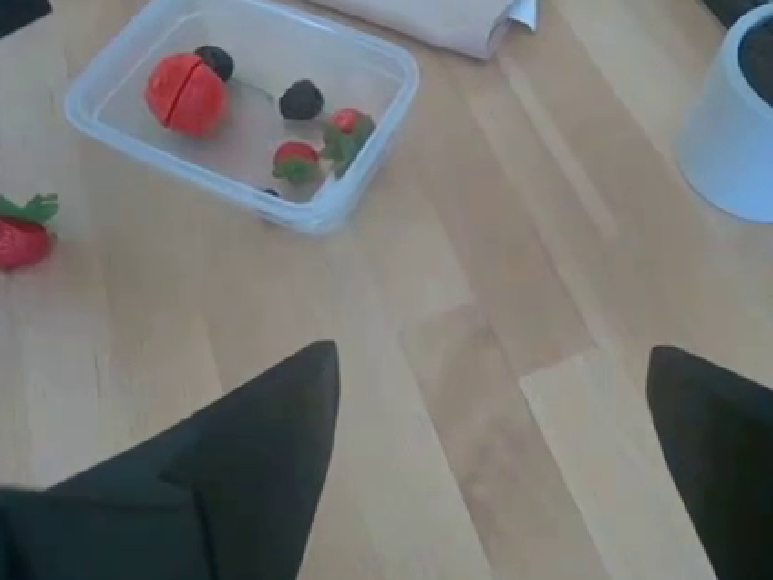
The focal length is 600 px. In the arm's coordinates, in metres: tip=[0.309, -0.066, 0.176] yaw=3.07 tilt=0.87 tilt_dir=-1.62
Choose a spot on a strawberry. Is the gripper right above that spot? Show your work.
Strawberry: pixel (296, 161)
Spot straight below the gripper: (480, 532)
Error right in the image ≈ -0.100 m
Error up in the image ≈ 0.193 m
Image right, in the arm's axes = (cos(yaw), sin(yaw)) = (cos(3.07), sin(3.07)) = (-0.997, 0.072)
Image up, in the arm's axes = (-sin(yaw), cos(yaw)) = (-0.072, -0.997)
Move = error right × image right + error up × image up = -0.100 × (-0.997, 0.072) + 0.193 × (-0.072, -0.997) = (0.086, -0.200) m
New position = tip + move = (0.309, -0.066) + (0.086, -0.200) = (0.395, -0.266) m
Distance to move = √(0.086² + (-0.200)²) = 0.218 m
Lined up (within 0.02 m)? 0.218 ≥ 0.02, so no
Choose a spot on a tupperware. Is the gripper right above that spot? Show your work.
Tupperware: pixel (239, 95)
Spot straight below the gripper: (480, 532)
Error right in the image ≈ -0.147 m
Error up in the image ≈ 0.257 m
Image right, in the arm's axes = (cos(yaw), sin(yaw)) = (cos(3.07), sin(3.07)) = (-0.997, 0.072)
Image up, in the arm's axes = (-sin(yaw), cos(yaw)) = (-0.072, -0.997)
Move = error right × image right + error up × image up = -0.147 × (-0.997, 0.072) + 0.257 × (-0.072, -0.997) = (0.128, -0.267) m
New position = tip + move = (0.309, -0.066) + (0.128, -0.267) = (0.437, -0.333) m
Distance to move = √(0.128² + (-0.267)²) = 0.296 m
Lined up (within 0.02 m)? 0.296 ≥ 0.02, so no
